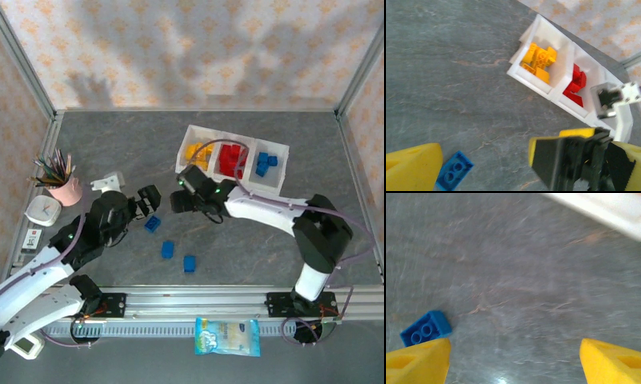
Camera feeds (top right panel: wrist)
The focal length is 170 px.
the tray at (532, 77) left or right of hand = right
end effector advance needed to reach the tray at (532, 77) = 27 cm
